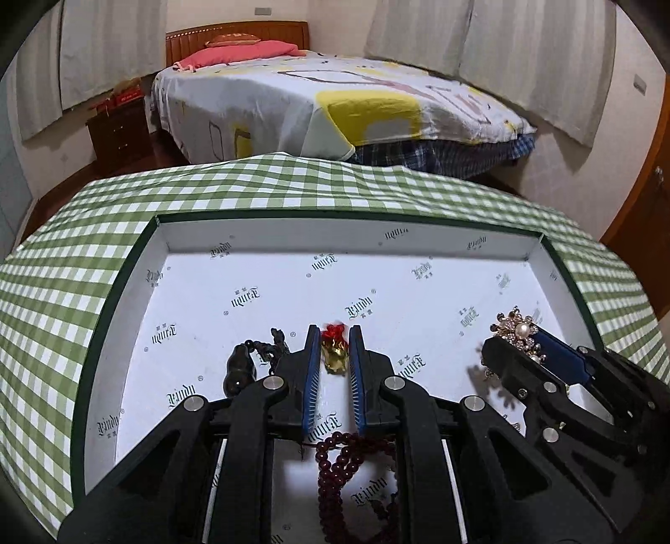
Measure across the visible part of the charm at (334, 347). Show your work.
True size ≈ 2.7 cm
Edge pixels: (332, 324), (337, 374)
Apparent size = √((337 - 332)² + (374 - 324)²) = 50 px
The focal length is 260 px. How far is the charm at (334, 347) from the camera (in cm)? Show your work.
Distance from the camera = focal length · true size / apparent size = 260 · 2.7 / 50 = 14.0 cm
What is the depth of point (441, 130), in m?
0.458
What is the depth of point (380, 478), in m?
0.091
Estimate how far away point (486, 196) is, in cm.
31.9
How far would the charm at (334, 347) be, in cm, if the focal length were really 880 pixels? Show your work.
Distance from the camera = focal length · true size / apparent size = 880 · 2.7 / 50 = 47.5 cm
